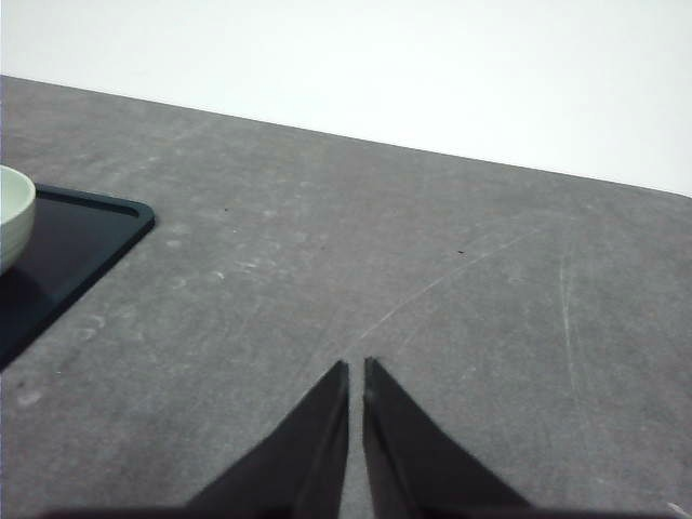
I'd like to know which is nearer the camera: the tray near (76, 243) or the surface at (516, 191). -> tray near (76, 243)
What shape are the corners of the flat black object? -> The corner that can be seen is rounded.
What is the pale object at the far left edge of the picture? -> It looks like a pale green bowl, only partly in view.
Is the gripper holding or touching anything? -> No, the gripper isn't holding or touching anything.
